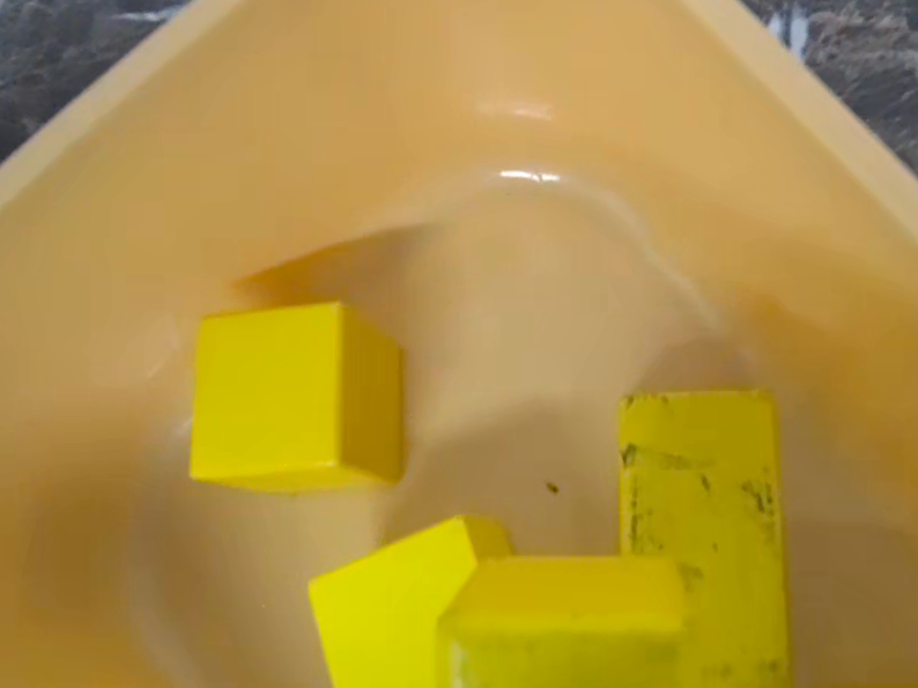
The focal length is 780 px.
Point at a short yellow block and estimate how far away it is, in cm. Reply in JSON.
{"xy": [297, 372], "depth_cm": 14.2}
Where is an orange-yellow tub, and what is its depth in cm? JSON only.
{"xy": [467, 117], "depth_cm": 15.8}
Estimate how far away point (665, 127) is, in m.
0.138
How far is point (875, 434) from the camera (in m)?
0.146
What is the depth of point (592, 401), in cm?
16.4
